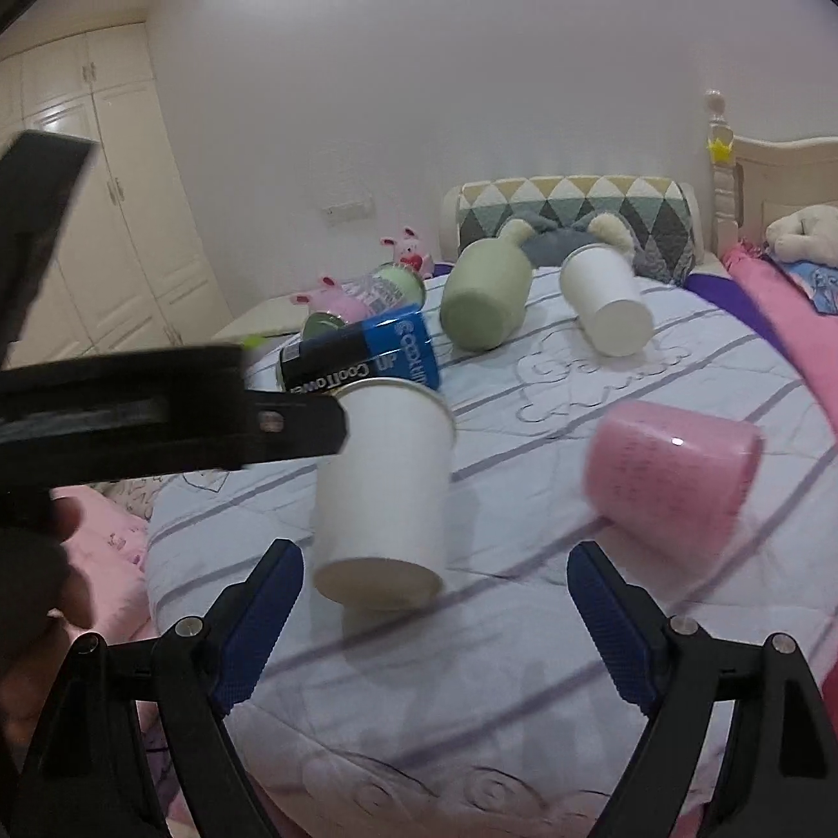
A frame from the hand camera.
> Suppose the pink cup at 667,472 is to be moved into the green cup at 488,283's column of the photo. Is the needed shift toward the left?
Yes
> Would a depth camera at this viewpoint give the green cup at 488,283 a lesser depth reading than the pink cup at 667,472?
No
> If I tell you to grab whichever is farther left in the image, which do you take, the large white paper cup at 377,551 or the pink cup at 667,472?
The large white paper cup
